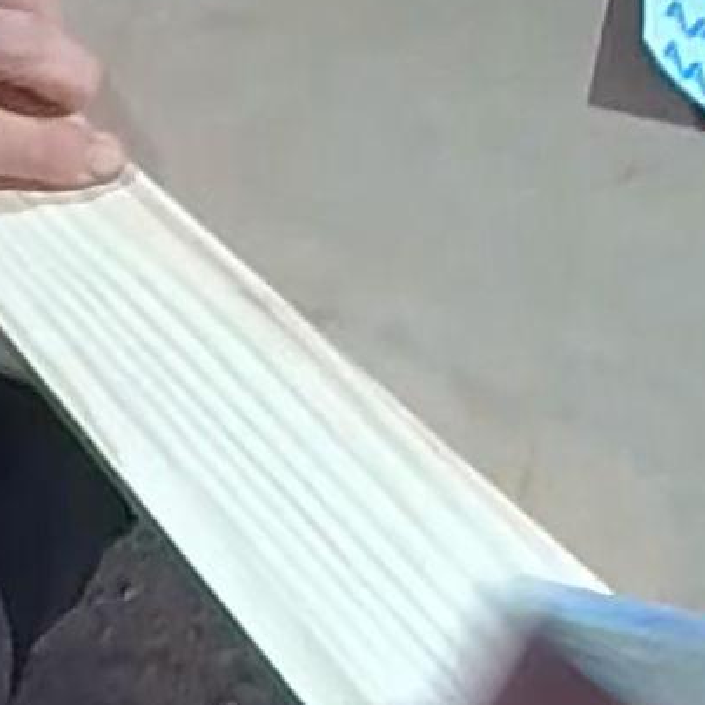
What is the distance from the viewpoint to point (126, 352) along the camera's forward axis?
328 mm

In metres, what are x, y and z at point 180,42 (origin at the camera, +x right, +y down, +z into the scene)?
(-0.049, -0.088, 0.379)

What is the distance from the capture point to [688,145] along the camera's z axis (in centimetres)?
38.4

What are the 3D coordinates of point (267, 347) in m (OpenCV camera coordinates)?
(-0.021, -0.001, 0.332)

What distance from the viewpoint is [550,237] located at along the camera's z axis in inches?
14.49

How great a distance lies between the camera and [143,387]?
1.068ft

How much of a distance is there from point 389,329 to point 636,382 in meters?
0.064

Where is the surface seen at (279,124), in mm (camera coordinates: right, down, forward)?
(-20, -63, 373)

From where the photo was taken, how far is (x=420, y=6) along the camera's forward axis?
0.398 meters

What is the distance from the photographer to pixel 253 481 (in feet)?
1.044

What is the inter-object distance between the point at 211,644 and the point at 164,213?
0.731m

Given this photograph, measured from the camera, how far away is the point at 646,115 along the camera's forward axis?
0.385 m

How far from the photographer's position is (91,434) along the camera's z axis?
318 millimetres

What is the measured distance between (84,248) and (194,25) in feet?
0.275

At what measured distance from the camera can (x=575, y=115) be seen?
383 mm
